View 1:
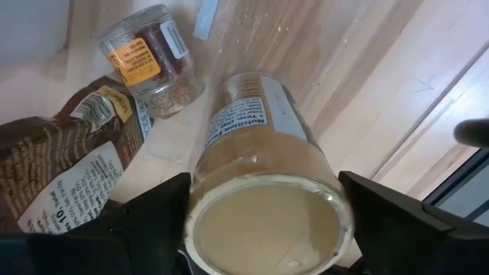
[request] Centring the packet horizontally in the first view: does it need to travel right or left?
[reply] right
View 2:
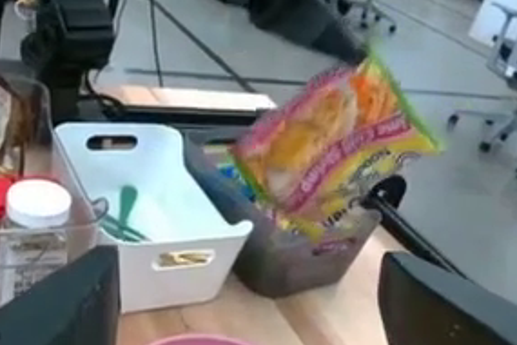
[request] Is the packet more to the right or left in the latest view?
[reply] right
